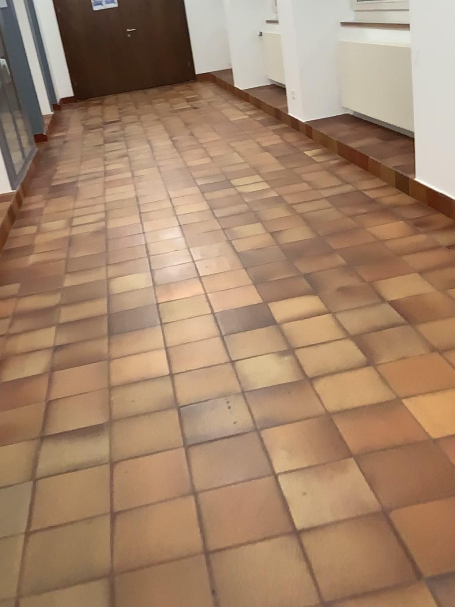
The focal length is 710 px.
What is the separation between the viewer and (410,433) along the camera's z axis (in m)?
2.22

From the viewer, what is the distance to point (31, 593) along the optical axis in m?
1.83

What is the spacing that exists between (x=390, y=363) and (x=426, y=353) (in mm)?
147

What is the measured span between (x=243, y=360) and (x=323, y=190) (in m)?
2.35

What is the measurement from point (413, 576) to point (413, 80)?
10.3ft

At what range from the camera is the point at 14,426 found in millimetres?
2609

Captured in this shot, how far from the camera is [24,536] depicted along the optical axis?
6.70 feet

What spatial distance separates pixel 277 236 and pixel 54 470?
220 centimetres

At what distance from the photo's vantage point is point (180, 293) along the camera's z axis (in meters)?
3.55

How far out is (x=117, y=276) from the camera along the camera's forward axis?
153 inches

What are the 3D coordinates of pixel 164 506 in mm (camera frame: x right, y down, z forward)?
(-185, 593, 2070)

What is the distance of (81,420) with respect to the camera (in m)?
2.58

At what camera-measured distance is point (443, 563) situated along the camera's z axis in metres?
1.72

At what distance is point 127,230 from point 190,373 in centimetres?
206

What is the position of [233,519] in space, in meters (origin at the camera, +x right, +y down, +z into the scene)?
(0.02, 0.60, 1.97)

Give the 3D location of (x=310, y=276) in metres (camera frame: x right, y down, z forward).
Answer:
(0.41, -0.13, 3.49)

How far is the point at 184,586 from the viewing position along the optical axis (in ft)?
5.82

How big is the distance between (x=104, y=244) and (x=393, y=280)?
6.40 ft
